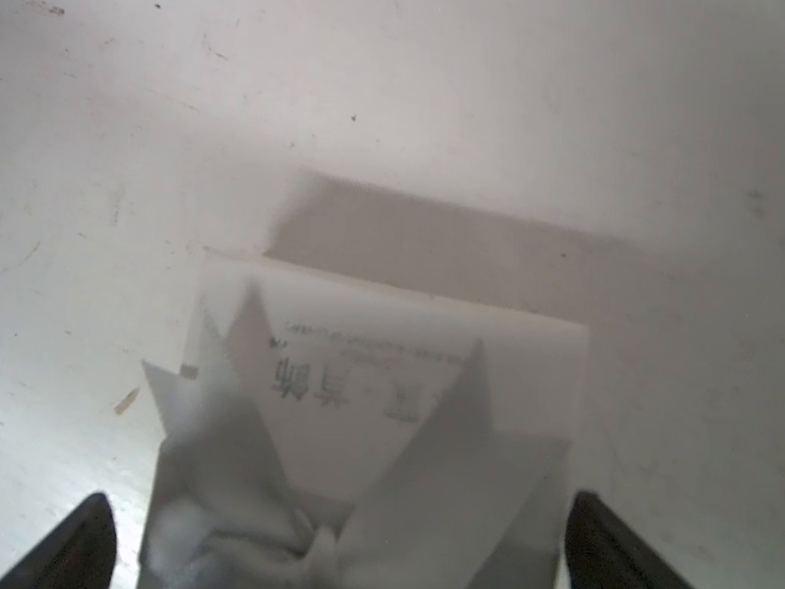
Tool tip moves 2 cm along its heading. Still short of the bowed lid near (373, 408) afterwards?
no
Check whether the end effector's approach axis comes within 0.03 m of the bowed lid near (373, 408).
yes
